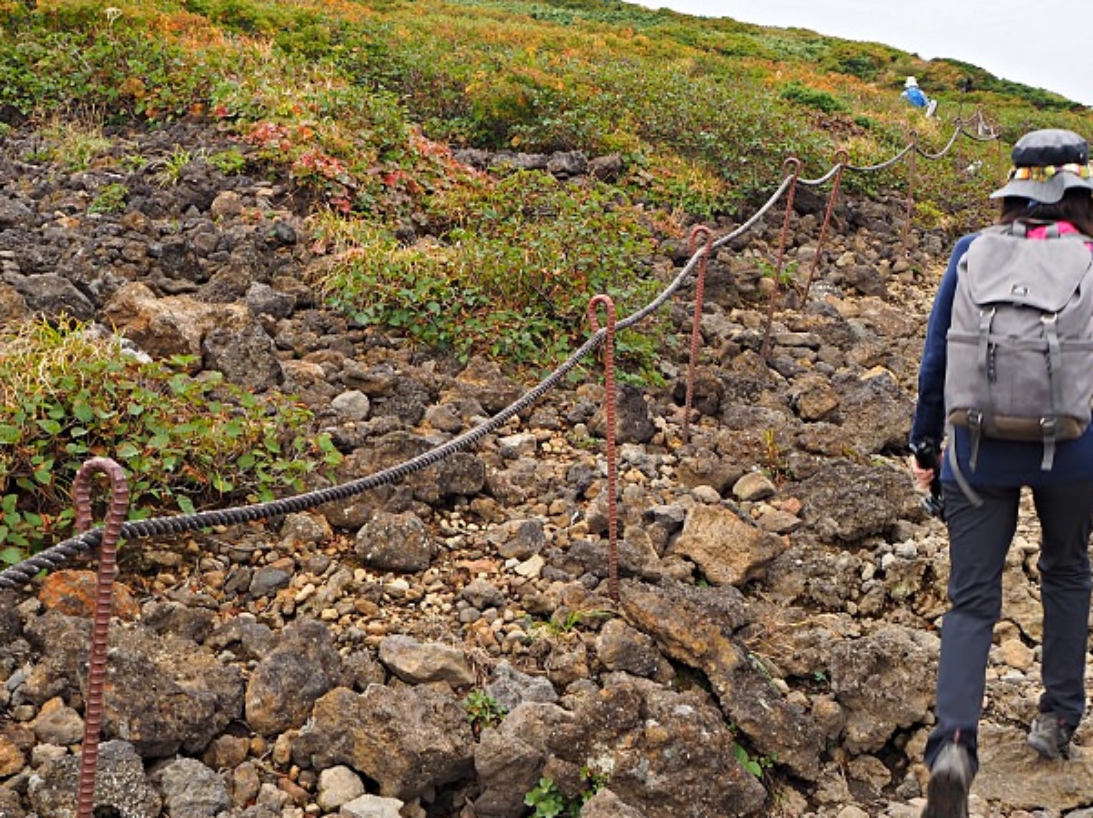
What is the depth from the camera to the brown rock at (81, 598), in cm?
381.1
